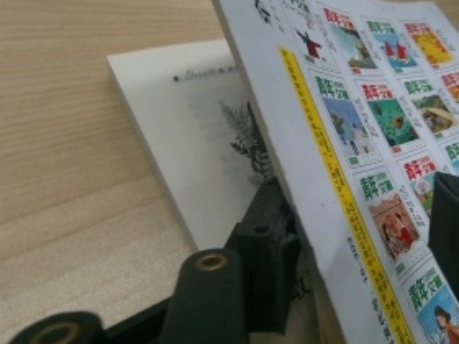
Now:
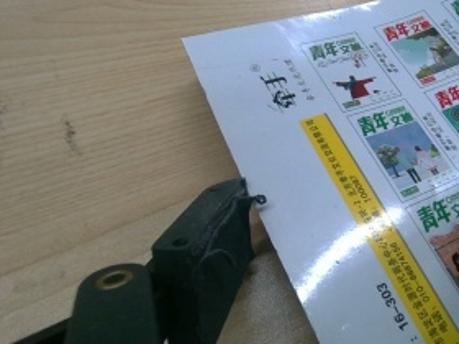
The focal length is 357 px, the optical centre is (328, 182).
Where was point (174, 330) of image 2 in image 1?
on the gripper
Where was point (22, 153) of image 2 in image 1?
out of view
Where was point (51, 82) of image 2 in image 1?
out of view
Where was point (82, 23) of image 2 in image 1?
out of view
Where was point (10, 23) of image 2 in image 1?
out of view
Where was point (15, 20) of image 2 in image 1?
out of view
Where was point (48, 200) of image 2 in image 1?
out of view
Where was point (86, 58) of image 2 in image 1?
out of view
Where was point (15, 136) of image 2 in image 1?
out of view
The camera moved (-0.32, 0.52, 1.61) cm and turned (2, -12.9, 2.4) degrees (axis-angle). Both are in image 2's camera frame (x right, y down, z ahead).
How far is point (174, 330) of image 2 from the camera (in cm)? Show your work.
In image 1: it moves with the camera, so can't triangulate
Depth ≈ 6.7 cm
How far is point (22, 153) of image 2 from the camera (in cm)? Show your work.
In image 1: out of view, so can't triangulate
Depth ≈ 11.9 cm
